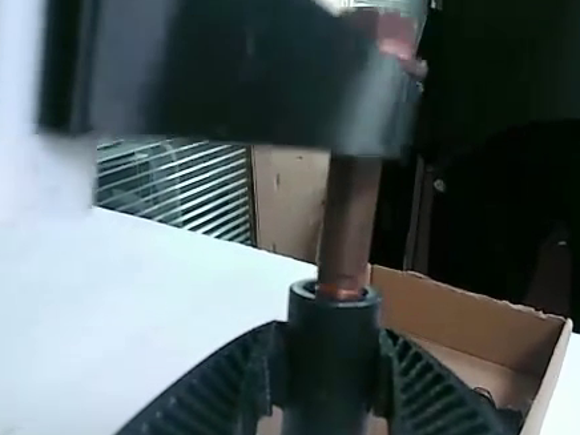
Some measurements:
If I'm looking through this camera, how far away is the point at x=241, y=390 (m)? roughly 0.109 m
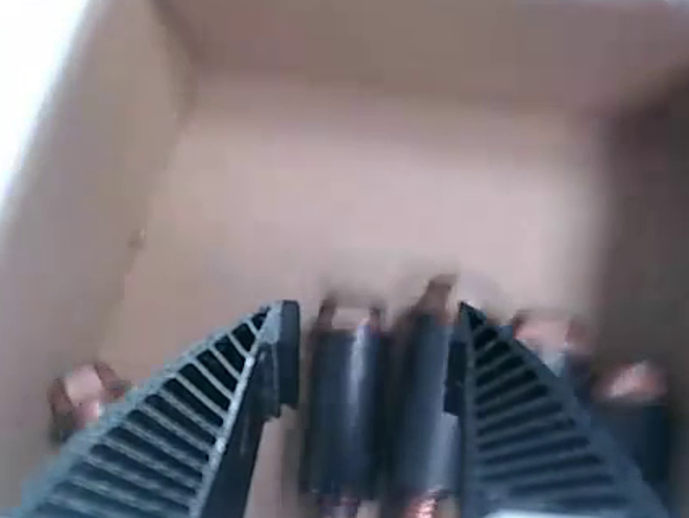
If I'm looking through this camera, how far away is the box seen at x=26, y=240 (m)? roughly 0.162 m
